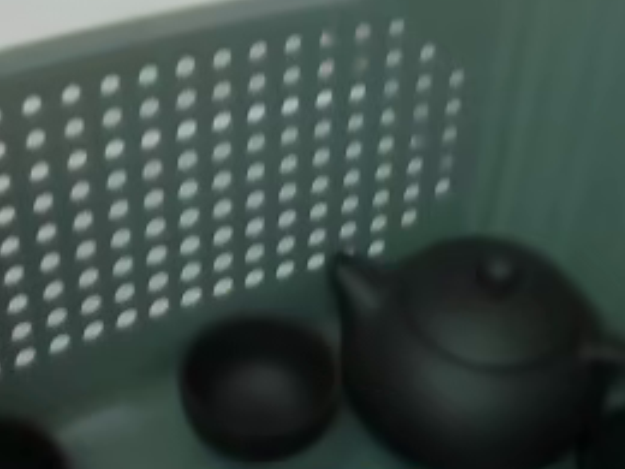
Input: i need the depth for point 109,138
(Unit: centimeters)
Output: around 38.7 cm
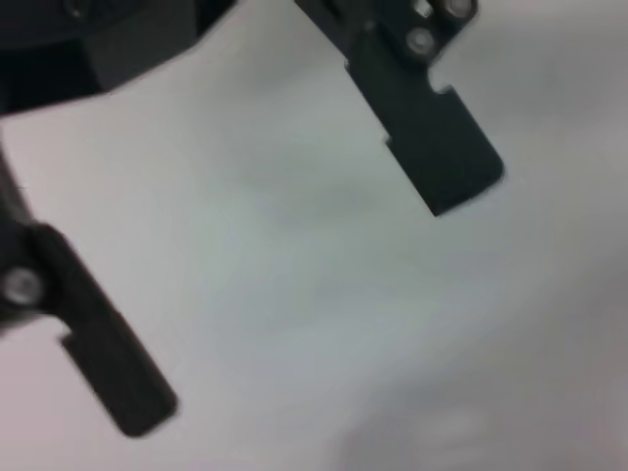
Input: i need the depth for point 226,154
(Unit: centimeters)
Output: around 23.7 cm
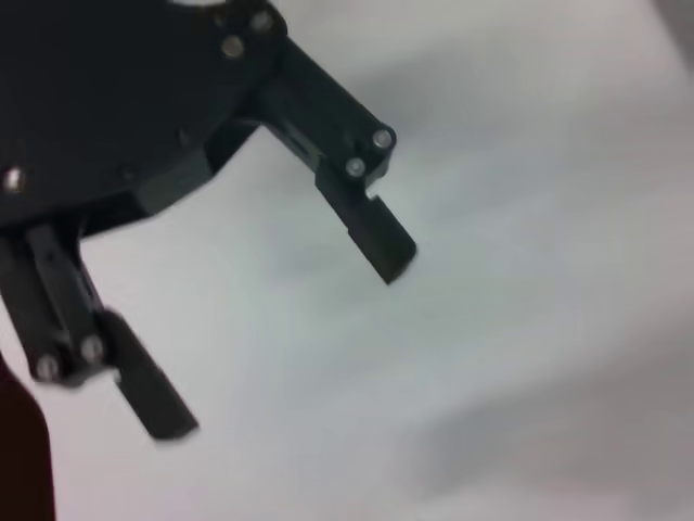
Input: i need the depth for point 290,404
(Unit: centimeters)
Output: around 26.6 cm
